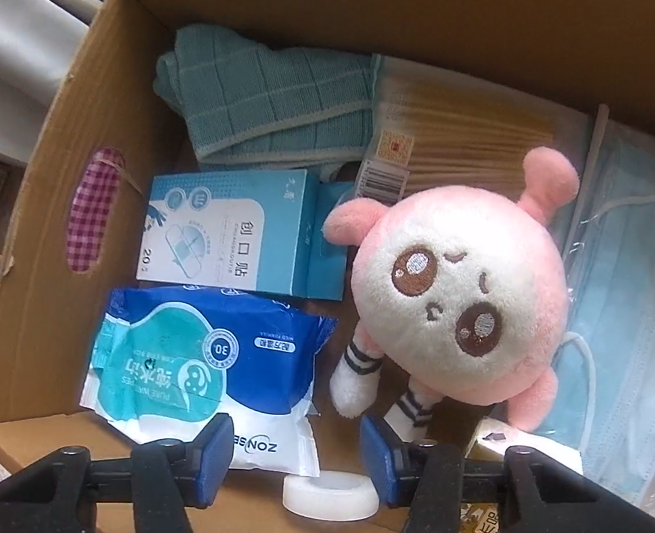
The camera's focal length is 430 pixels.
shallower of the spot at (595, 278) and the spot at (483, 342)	the spot at (483, 342)
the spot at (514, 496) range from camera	69 millimeters
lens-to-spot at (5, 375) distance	189 millimeters
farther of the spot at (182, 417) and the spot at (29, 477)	the spot at (182, 417)
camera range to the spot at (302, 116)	242 millimeters
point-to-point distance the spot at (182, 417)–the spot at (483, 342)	157 millimeters
